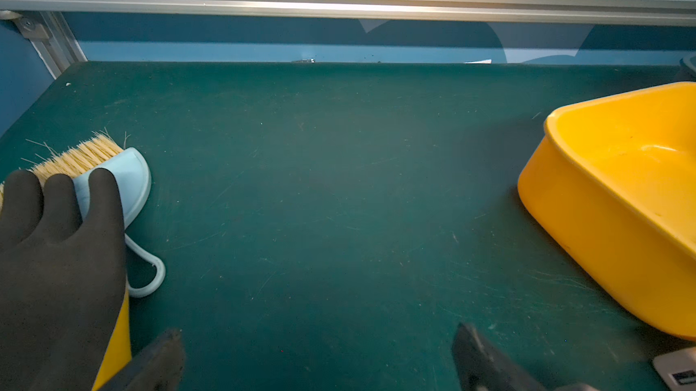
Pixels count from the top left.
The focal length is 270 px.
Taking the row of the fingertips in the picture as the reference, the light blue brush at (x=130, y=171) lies above it.
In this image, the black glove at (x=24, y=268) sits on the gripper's left.
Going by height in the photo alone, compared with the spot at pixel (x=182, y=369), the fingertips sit higher.
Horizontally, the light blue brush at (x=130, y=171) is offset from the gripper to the left.
